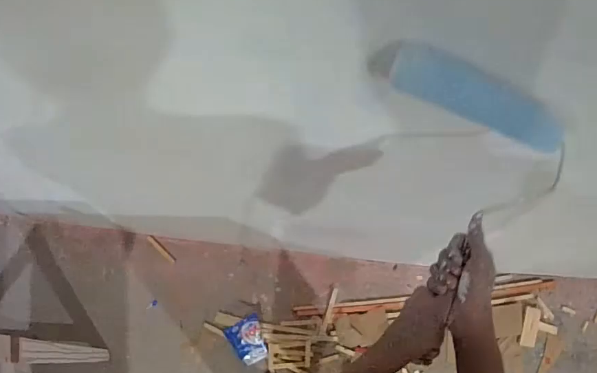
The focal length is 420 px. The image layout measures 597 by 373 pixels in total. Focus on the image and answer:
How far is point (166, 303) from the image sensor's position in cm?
141.2

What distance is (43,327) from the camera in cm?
135.7

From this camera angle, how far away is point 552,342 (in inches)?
58.19

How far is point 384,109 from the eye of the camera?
0.591 meters

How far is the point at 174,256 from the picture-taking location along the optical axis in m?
1.457

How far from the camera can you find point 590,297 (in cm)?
158.0

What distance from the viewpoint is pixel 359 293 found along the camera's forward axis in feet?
4.885

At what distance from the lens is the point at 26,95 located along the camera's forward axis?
622 mm
